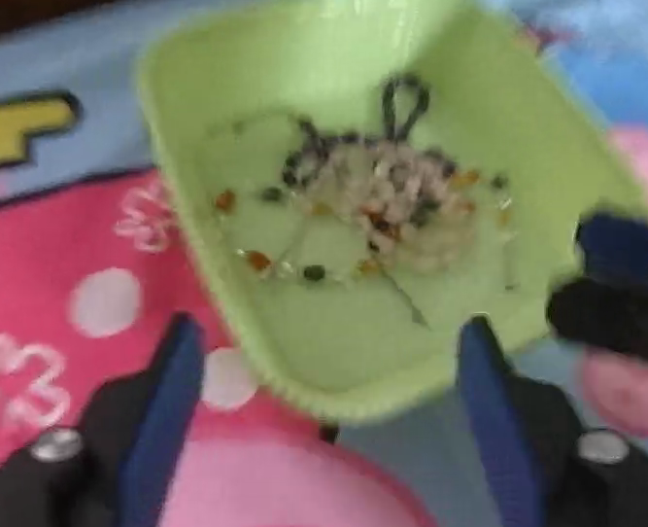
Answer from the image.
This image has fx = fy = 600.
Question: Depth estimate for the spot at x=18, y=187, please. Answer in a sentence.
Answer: Looking through the camera, the spot at x=18, y=187 is about 0.238 m away.

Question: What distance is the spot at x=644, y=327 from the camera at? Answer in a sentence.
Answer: The picture puts the spot at x=644, y=327 at a depth of 0.112 m.

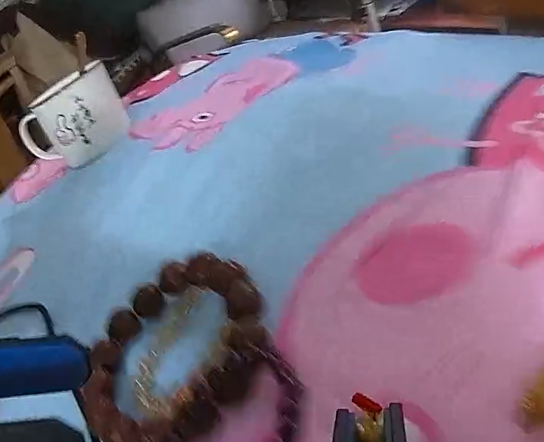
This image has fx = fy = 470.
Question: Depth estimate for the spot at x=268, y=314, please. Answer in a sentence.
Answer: Looking through the camera, the spot at x=268, y=314 is about 0.185 m away.

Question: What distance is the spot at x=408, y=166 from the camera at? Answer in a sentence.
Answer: The picture puts the spot at x=408, y=166 at a depth of 0.229 m.

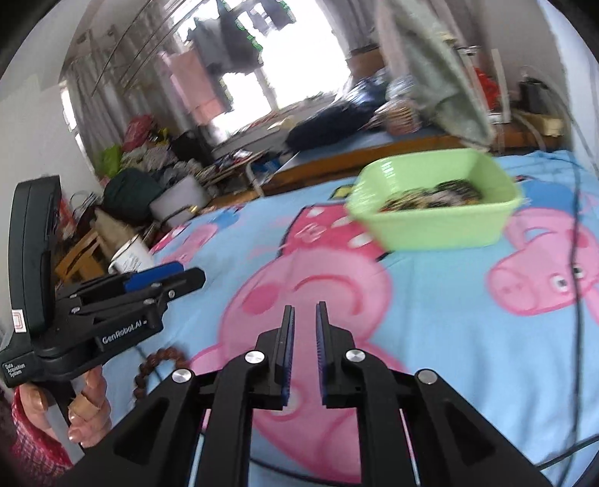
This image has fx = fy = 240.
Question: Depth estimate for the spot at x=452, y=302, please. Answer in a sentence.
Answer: Looking through the camera, the spot at x=452, y=302 is about 0.146 m away.

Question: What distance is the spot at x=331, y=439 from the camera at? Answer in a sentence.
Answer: The picture puts the spot at x=331, y=439 at a depth of 0.105 m.

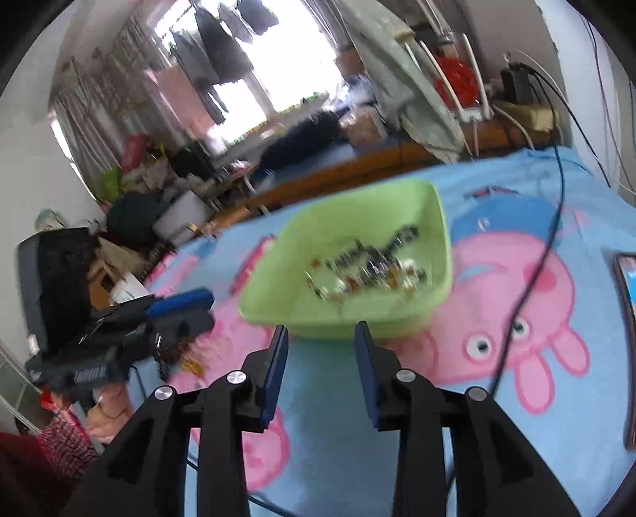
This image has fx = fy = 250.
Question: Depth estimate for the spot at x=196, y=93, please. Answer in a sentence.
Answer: Looking through the camera, the spot at x=196, y=93 is about 1.287 m away.

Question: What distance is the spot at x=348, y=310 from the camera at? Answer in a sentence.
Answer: The picture puts the spot at x=348, y=310 at a depth of 0.215 m.

